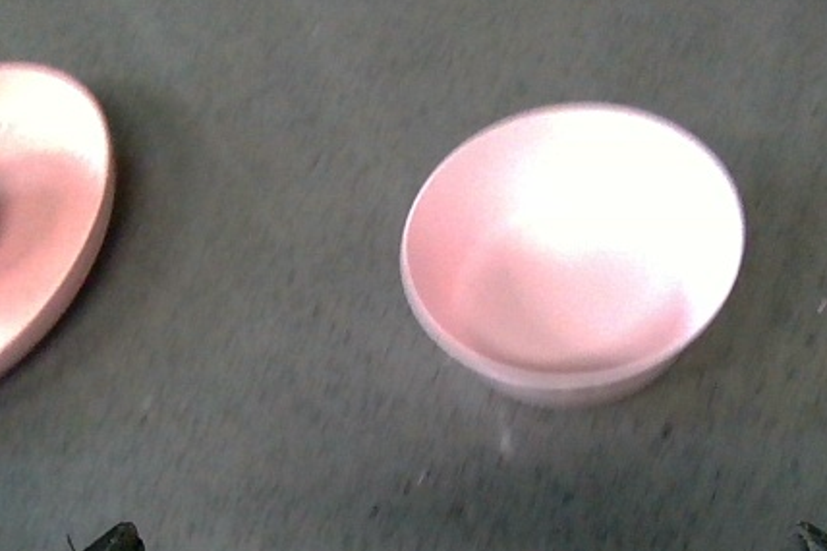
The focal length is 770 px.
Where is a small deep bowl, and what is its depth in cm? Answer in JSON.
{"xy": [576, 238], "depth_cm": 31.7}
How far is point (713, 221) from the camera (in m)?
0.27
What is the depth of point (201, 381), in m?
0.33
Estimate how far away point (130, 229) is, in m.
0.38
